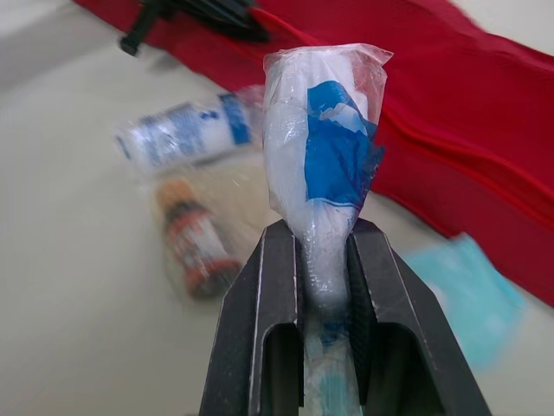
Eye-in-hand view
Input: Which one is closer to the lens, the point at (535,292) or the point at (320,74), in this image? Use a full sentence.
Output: Of the point at (320,74) and the point at (535,292), the one nearer the lens is the point at (320,74).
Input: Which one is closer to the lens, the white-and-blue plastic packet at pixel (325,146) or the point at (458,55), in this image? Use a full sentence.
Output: Of the point at (458,55) and the white-and-blue plastic packet at pixel (325,146), the one nearer the lens is the white-and-blue plastic packet at pixel (325,146).
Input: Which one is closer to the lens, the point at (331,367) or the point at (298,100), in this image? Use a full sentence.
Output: Of the point at (298,100) and the point at (331,367), the one nearer the lens is the point at (331,367).
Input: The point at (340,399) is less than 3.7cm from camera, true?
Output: no
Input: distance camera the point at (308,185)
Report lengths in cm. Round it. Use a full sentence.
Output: Along the camera's viewing axis, the point at (308,185) is 8cm out.
